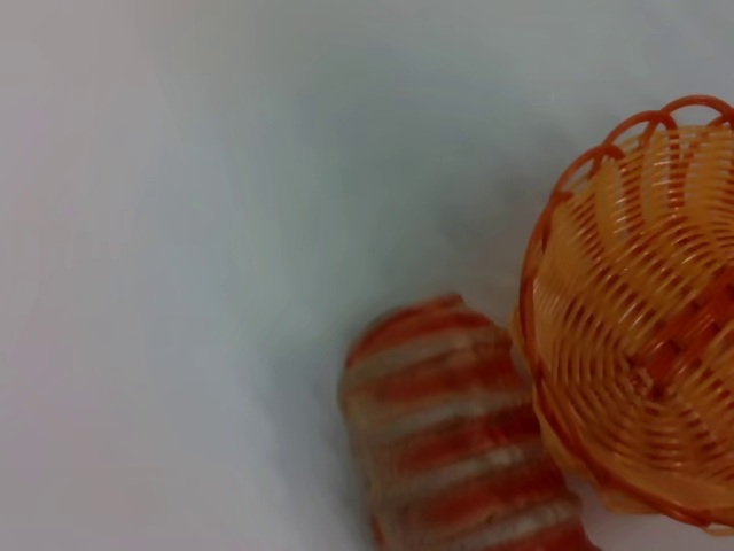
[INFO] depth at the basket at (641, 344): 0.23 meters
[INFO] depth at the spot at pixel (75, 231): 0.23 meters
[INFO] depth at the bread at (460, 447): 0.20 meters
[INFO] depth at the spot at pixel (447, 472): 0.19 meters
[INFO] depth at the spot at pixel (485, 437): 0.20 meters
